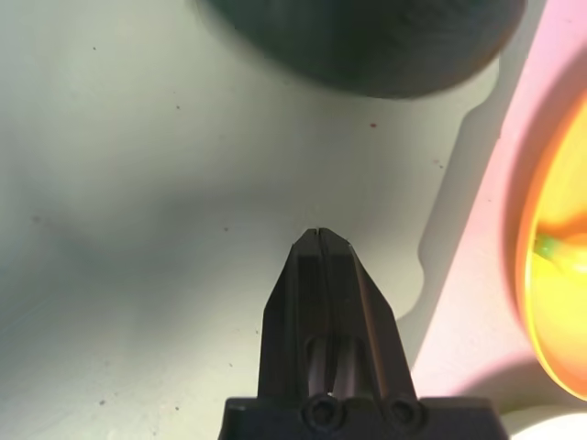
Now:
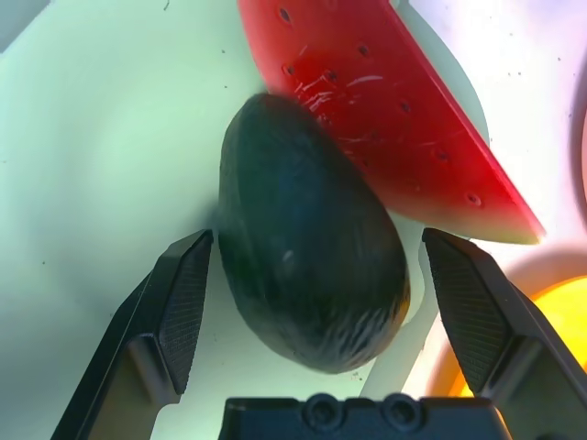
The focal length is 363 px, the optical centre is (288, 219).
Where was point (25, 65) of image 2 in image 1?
out of view
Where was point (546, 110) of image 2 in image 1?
out of view
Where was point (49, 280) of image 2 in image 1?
[115, 93]
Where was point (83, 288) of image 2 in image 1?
[151, 98]
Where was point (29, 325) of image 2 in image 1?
[108, 143]
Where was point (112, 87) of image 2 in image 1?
out of view
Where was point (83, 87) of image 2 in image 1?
out of view
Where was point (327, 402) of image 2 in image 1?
on the gripper
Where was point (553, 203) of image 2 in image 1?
out of view
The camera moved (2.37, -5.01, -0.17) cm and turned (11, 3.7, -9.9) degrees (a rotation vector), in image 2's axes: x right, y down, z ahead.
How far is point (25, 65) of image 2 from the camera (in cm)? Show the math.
In image 1: out of view, so can't triangulate
Depth by eye ≈ 11.9 cm
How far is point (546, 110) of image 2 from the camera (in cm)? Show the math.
In image 1: out of view, so can't triangulate
Depth by eye ≈ 17.6 cm
